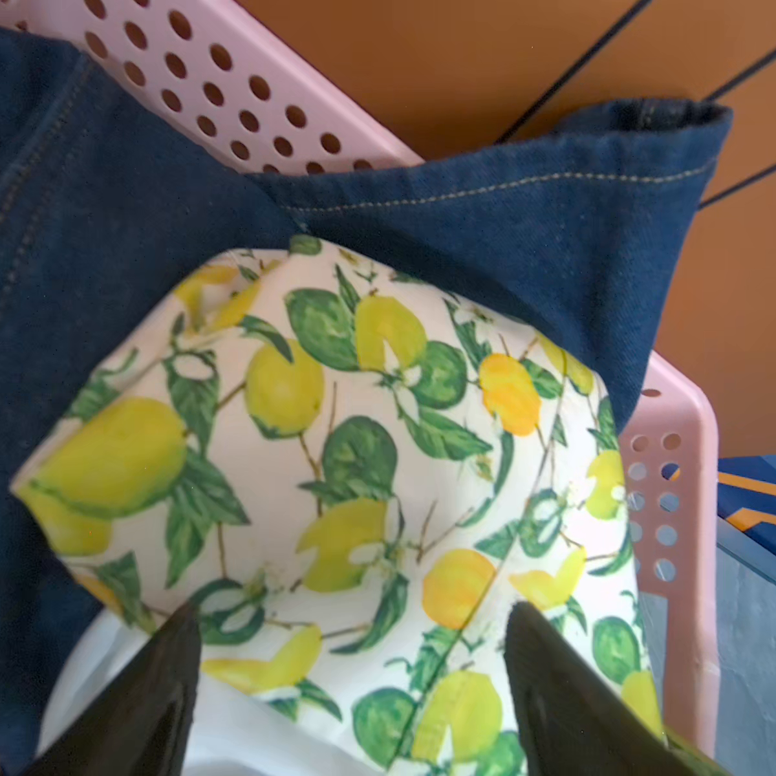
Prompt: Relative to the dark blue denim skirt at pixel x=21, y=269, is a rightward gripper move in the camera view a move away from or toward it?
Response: away from

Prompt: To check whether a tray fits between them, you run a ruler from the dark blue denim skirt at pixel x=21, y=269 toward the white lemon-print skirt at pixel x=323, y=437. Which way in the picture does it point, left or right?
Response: right

